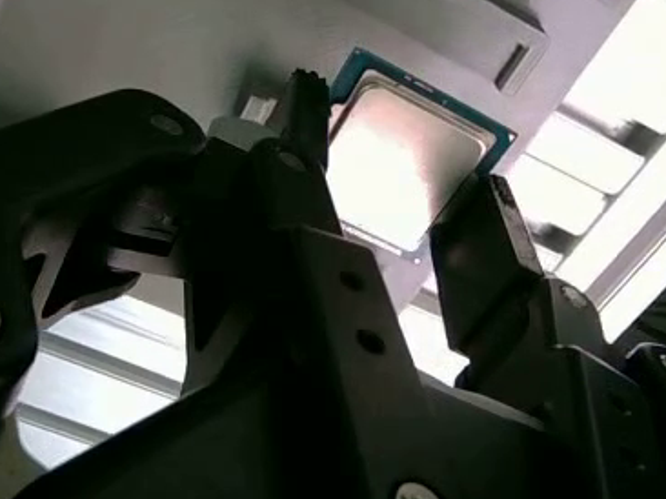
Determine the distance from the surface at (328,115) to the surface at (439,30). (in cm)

Around 5.4 cm

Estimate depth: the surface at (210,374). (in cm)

Around 9.8 cm

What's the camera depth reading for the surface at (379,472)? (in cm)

Around 6.6 cm

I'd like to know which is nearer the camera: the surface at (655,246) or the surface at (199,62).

The surface at (199,62)

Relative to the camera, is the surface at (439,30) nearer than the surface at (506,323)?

No

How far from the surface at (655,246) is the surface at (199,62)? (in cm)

Around 15.1 cm

